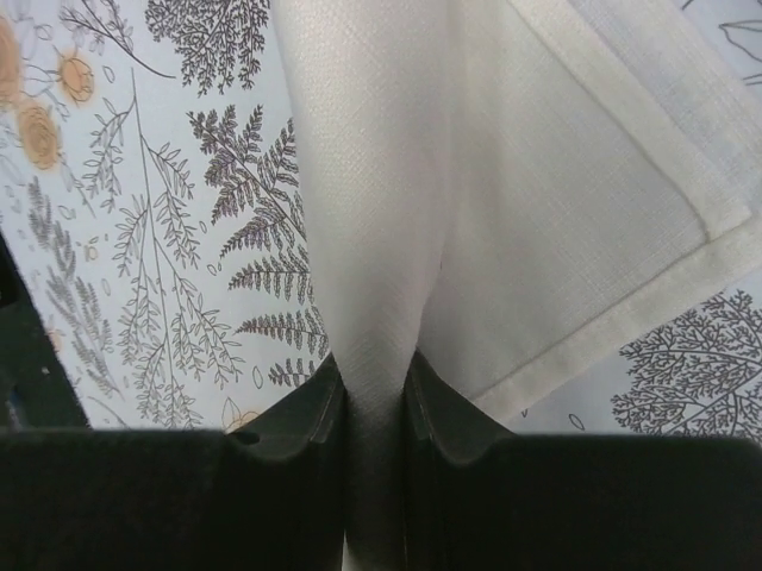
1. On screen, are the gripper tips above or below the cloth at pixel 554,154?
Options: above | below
below
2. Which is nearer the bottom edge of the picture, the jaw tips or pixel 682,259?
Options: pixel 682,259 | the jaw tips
the jaw tips
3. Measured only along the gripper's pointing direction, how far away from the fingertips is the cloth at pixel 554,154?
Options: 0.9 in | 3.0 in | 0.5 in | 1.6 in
0.9 in
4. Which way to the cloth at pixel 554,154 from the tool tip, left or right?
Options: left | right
right
